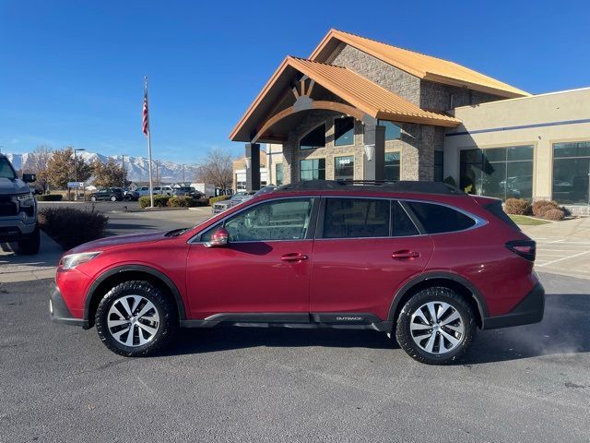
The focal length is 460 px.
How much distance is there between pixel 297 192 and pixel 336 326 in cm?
138

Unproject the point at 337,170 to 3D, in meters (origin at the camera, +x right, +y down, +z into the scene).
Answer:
(2.38, -2.84, 25.39)

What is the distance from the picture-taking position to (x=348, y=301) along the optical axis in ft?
14.3

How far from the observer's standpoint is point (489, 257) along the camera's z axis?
4312 mm

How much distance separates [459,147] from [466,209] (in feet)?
64.6

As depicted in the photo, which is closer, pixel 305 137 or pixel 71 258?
pixel 71 258

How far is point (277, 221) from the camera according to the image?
4543 millimetres

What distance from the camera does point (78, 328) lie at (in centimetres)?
543

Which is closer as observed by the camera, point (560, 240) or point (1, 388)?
point (1, 388)

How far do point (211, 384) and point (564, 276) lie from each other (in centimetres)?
744

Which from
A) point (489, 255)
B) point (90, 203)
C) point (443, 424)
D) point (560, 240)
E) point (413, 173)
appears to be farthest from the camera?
point (90, 203)

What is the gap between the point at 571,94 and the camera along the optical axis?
19.5m

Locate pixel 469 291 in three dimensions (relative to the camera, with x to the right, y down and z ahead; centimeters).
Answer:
(166, 66, 436)

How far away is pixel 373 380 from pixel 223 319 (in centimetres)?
151

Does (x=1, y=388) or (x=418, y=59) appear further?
(x=418, y=59)

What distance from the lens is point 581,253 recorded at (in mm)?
11180

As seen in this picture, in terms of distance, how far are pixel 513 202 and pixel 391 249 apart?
18012mm

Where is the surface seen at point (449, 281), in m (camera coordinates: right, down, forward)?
(1.49, 0.58, 4.40)

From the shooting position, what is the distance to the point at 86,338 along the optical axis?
507cm

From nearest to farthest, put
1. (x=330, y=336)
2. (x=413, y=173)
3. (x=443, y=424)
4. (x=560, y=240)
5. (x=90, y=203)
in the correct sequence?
(x=443, y=424) < (x=330, y=336) < (x=560, y=240) < (x=413, y=173) < (x=90, y=203)

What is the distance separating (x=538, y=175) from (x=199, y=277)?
2046 cm

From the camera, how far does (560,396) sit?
12.5 ft

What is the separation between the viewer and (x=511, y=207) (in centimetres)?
2014
